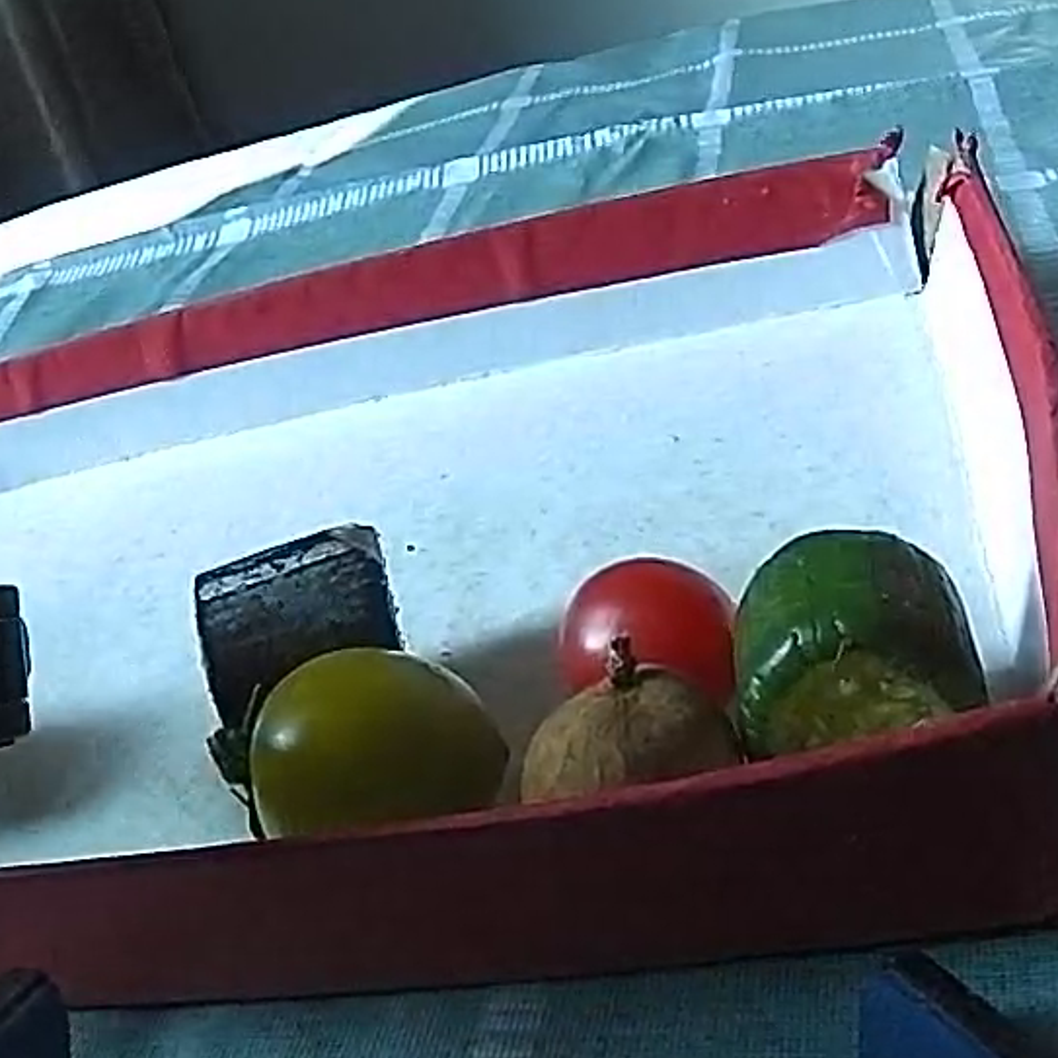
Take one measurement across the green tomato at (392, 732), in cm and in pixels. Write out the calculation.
Actual span: about 3.3 cm
Edges: (246, 753), (489, 719)
Span in pixels = sqrt((489 - 246)^2 + (753 - 719)^2) = 245 px
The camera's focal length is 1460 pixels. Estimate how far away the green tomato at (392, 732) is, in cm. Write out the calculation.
Depth = focal length * actual span / span in pixels = 1460 * 3.3 / 245 = 19.7 cm
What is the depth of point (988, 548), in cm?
22.5
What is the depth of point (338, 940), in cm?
17.8
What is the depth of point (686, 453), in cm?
28.0
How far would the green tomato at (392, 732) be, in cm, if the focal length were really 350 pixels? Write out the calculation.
Depth = focal length * actual span / span in pixels = 350 * 3.3 / 245 = 4.7 cm
